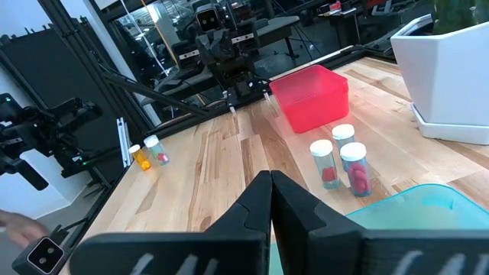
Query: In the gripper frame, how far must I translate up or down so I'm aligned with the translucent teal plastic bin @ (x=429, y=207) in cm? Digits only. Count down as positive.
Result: 6.4
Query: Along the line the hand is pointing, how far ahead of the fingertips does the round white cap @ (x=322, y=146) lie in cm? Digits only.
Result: 18.2
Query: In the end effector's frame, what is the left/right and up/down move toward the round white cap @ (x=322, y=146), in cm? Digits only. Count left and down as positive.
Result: -7.6, 5.9
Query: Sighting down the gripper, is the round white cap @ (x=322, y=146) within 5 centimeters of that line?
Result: no
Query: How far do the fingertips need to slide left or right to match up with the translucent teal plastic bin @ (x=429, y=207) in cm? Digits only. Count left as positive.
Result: -13.1
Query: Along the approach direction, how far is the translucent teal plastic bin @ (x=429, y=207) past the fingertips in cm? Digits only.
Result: 6.8
